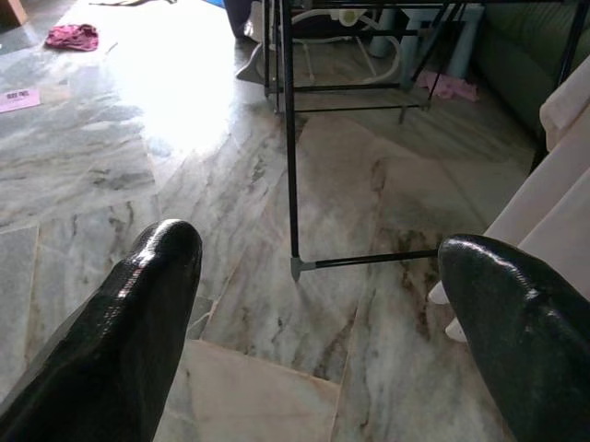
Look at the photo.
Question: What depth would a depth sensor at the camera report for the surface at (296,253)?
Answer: 83.4 cm

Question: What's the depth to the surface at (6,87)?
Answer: 136.0 cm

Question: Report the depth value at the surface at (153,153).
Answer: 114.4 cm

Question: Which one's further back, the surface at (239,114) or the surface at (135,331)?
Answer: the surface at (239,114)

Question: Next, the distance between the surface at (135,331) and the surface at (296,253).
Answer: 77.4 cm

